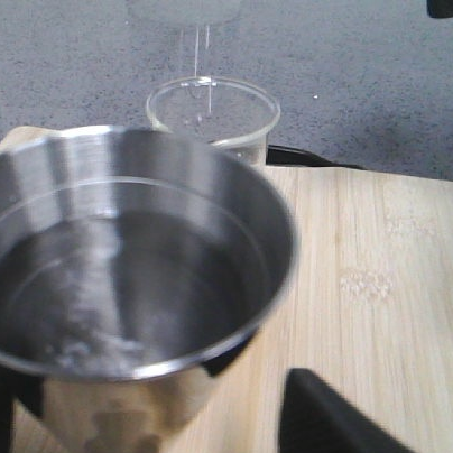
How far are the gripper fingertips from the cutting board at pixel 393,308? Approximately 13.4 cm.
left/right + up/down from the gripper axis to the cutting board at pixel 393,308 Right: 9.4 cm and down: 2.5 cm.
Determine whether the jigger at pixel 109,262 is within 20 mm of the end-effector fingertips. No
